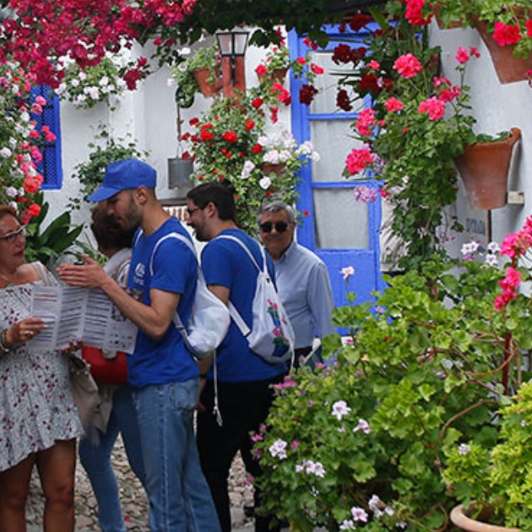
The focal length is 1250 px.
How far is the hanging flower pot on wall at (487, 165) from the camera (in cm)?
543.8
